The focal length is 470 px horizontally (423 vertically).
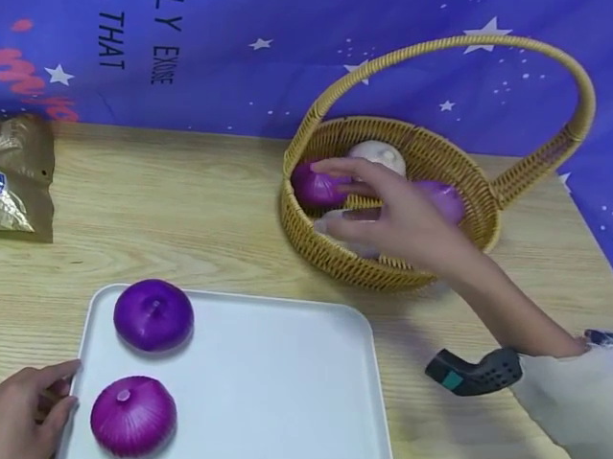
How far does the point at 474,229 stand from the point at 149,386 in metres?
0.43

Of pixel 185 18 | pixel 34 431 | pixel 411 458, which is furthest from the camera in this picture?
pixel 411 458

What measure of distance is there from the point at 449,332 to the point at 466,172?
0.23 meters

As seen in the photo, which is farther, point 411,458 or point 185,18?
point 411,458

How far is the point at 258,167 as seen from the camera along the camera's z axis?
66.8 centimetres

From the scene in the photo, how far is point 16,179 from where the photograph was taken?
19.30 inches

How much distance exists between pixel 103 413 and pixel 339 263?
290mm

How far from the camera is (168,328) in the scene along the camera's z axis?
1.462ft

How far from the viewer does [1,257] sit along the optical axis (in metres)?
0.47

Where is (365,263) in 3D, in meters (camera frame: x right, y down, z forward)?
(0.058, 0.039, 0.530)

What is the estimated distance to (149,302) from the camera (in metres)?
0.43

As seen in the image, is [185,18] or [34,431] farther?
[185,18]

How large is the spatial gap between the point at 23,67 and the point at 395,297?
1.691 feet

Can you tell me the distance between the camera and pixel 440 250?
1.314ft

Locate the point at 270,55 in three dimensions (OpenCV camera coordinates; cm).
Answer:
(-4.0, -21.7, 52.5)

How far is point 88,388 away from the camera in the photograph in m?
0.43

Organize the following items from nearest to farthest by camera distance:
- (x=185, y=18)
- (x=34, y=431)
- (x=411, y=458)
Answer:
1. (x=34, y=431)
2. (x=185, y=18)
3. (x=411, y=458)

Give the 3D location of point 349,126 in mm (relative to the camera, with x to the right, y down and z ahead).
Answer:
(55, -155, 662)

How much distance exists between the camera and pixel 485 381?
38.5 cm

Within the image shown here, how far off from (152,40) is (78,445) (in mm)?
435

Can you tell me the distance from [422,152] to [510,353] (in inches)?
14.26

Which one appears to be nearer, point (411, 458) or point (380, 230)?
point (380, 230)

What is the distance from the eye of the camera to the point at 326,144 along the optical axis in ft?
2.18
